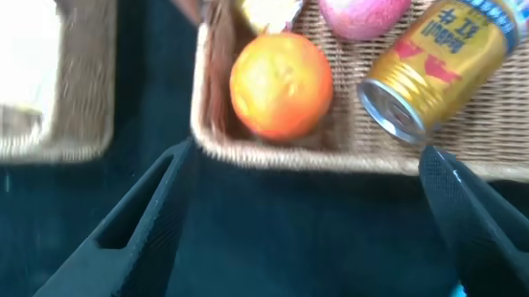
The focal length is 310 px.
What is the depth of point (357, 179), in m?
0.256
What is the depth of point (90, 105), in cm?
24.3
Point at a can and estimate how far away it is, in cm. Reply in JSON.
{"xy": [423, 81], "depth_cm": 18.8}
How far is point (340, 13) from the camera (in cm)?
21.5
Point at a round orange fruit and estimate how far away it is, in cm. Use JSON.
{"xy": [282, 72], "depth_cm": 18.5}
